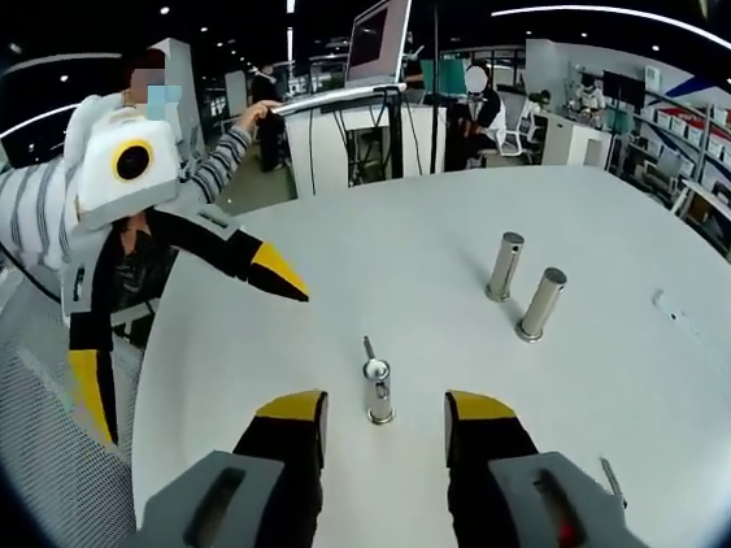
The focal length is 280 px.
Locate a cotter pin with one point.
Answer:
[368,348]

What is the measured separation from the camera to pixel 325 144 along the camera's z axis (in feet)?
5.707

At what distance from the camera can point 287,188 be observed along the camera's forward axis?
2.655 metres

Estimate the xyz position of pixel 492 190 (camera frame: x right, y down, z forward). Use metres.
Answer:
(0.231, -0.153, 0.446)

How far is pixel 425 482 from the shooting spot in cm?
12.7

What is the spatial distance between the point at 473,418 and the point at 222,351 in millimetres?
213

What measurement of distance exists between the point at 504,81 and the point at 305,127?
4877mm

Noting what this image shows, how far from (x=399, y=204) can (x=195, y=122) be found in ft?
14.349

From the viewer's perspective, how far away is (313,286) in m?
0.277

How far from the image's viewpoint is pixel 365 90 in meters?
0.433

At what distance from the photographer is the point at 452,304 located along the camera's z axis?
0.796 feet

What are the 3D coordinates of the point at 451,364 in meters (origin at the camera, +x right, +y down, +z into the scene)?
(0.065, 0.069, 0.194)

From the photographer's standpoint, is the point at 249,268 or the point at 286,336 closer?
the point at 249,268

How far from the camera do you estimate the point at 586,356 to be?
174mm

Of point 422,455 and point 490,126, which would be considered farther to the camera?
point 490,126

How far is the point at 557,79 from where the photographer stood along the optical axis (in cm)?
324.9

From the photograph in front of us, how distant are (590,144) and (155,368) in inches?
159.96

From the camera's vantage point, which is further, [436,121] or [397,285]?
[436,121]
